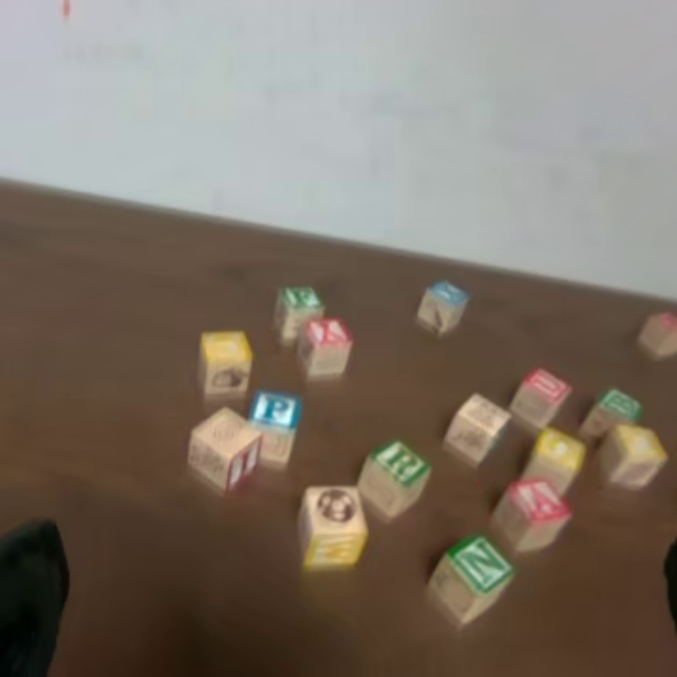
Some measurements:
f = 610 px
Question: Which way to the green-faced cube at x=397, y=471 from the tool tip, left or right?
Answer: Right.

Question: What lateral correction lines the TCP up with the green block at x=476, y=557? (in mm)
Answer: Right 62 millimeters.

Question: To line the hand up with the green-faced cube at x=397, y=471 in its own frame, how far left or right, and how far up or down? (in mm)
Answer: Right 22 millimeters, then down 158 millimeters.

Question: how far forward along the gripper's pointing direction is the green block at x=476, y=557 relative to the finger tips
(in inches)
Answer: 7 inches.

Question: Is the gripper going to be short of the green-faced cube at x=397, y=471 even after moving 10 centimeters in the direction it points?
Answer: Yes.

